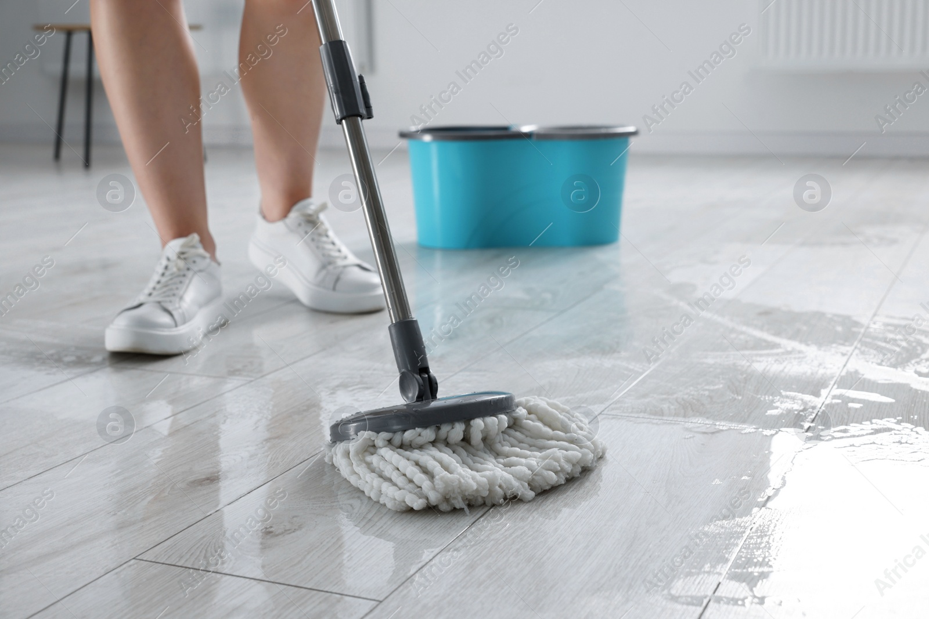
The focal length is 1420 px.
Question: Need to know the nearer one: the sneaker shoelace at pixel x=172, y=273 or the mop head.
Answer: mop head

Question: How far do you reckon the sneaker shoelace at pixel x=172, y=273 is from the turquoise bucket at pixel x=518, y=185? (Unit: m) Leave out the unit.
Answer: 0.88

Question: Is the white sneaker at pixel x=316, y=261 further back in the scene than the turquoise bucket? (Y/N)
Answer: N

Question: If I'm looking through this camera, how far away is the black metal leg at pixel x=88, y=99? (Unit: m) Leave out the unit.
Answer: 4.89

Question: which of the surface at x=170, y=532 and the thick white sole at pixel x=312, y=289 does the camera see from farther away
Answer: thick white sole at pixel x=312, y=289

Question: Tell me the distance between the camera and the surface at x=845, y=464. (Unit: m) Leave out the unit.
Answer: 1.68

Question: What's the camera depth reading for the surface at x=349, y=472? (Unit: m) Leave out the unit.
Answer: 1.65

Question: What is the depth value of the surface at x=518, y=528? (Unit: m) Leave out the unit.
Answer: 1.57

